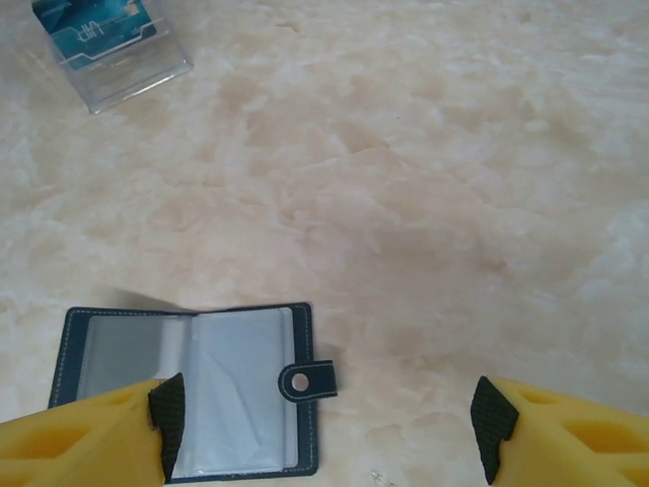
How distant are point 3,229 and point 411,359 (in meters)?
0.344

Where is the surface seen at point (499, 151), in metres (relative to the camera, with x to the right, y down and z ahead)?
(0.137, -0.075, 0.311)

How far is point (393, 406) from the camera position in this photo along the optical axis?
0.242m

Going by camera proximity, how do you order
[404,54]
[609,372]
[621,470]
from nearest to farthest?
1. [621,470]
2. [609,372]
3. [404,54]

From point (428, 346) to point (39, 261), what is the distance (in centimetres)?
30.3

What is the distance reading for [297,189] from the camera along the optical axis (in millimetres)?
316

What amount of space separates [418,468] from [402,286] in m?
0.110

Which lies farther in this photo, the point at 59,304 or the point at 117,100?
the point at 117,100

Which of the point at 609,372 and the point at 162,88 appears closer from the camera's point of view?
the point at 609,372

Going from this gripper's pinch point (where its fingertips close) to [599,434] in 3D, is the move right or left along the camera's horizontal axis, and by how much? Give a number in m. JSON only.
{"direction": "right", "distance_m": 0.048}

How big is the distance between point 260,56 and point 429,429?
0.353m

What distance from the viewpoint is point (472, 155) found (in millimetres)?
312

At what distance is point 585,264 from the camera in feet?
0.872

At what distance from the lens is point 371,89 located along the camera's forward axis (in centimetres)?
35.2

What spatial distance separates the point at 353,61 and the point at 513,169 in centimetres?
17.7

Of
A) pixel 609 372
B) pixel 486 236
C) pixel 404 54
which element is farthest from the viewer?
pixel 404 54

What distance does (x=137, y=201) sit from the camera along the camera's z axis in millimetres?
328

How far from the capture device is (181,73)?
15.27 inches

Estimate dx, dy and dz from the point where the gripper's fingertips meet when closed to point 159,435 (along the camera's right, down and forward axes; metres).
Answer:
(-0.035, 0.004, -0.010)

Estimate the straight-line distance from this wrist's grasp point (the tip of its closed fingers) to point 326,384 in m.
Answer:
0.146

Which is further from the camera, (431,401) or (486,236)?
(486,236)

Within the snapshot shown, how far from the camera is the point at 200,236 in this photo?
307 mm

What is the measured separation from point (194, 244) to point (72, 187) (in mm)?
134

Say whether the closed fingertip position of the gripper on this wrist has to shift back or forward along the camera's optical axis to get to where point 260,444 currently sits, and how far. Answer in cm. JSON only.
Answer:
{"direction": "forward", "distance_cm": 13.7}

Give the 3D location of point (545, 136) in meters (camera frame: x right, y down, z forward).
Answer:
(0.174, -0.088, 0.312)

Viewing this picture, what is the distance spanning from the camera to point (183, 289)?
290 millimetres

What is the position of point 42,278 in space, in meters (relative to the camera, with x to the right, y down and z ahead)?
(-0.219, 0.024, 0.306)
